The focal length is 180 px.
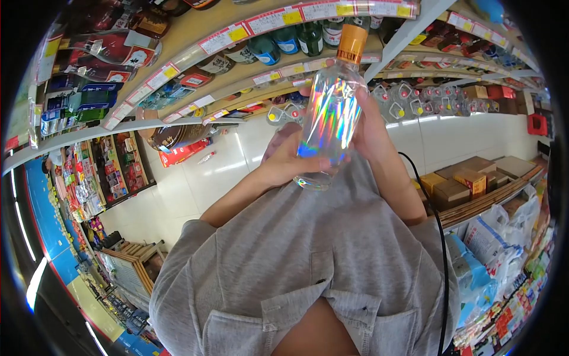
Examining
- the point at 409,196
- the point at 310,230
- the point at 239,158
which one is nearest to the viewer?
the point at 310,230

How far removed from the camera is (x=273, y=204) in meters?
0.281

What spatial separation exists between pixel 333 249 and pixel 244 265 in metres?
0.108

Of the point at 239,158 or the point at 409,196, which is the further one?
the point at 239,158

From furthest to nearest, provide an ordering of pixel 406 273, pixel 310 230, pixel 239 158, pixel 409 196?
pixel 239 158
pixel 409 196
pixel 310 230
pixel 406 273

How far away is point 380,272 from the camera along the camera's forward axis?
174 mm

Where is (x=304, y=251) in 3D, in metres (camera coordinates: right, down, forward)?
(0.026, 0.083, 0.208)

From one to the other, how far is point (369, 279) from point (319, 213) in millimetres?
131

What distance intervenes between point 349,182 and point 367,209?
8.2 cm

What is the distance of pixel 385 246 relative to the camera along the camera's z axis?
20.0 cm

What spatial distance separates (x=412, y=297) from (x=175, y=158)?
174.9 centimetres

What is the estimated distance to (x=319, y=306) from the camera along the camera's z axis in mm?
154

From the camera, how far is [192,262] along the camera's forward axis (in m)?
0.191

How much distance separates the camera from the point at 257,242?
226mm

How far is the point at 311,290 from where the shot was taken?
0.497ft

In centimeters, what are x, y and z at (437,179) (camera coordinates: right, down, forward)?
(129.5, -2.6, 112.0)

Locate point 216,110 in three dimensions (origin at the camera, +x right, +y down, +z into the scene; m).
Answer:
(-0.357, -0.386, 0.881)

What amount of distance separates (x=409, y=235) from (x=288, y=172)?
21.2cm

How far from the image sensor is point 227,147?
64.44 inches

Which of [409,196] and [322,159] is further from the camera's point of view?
[409,196]

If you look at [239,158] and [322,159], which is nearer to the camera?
[322,159]

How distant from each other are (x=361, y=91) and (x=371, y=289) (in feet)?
0.744

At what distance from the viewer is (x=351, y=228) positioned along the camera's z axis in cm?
22.6
